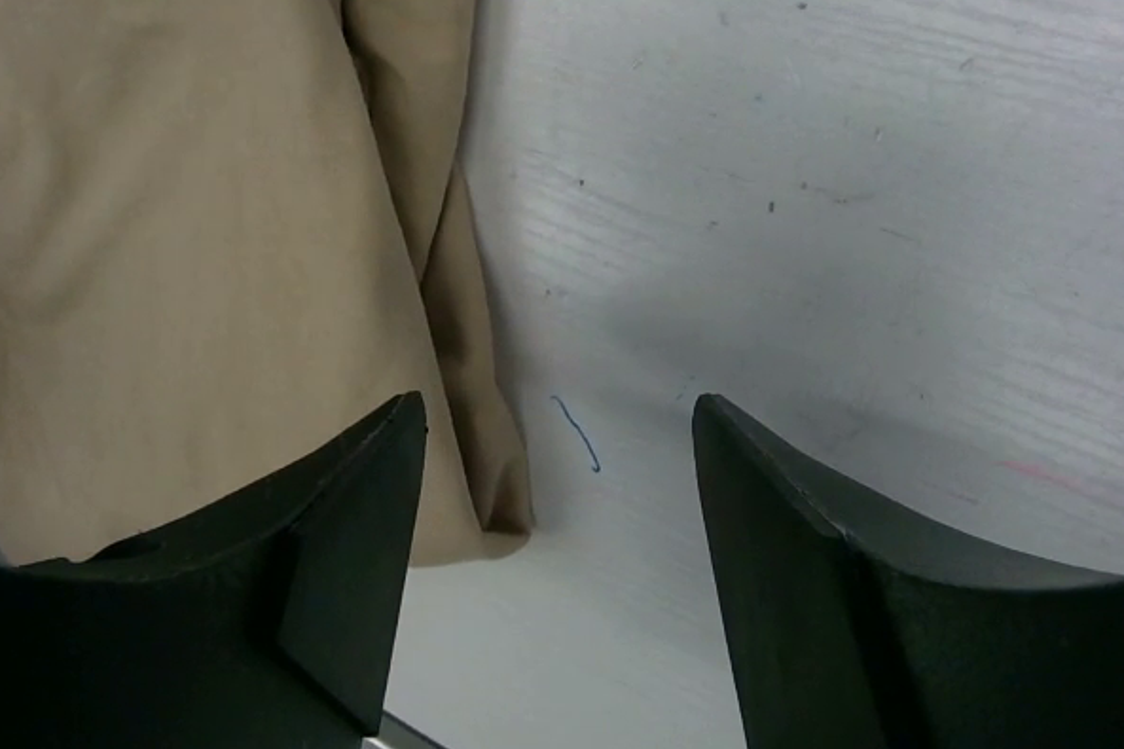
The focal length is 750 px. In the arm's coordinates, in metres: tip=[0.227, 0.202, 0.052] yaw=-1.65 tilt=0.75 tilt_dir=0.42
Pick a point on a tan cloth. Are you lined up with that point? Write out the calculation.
Tan cloth: at (190, 270)
Going straight down, the gripper lands at: (632, 354)
Error right in the picture ≈ -0.137 m
Error up in the picture ≈ 0.014 m
Picture right, in the arm's axes = (cos(yaw), sin(yaw)) = (cos(-1.65), sin(-1.65)) = (-0.079, -0.997)
Picture up, in the arm's axes = (-sin(yaw), cos(yaw)) = (0.997, -0.079)
Move = error right · picture right + error up · picture up = -0.137 · (-0.079, -0.997) + 0.014 · (0.997, -0.079) = (0.025, 0.135) m
Goal = tip + move = (0.227, 0.202) + (0.025, 0.135) = (0.252, 0.337) m
Distance to move = √(0.025² + 0.135²) = 0.137 m
Lined up (within 0.02 m)? 0.137 ≥ 0.02, so no
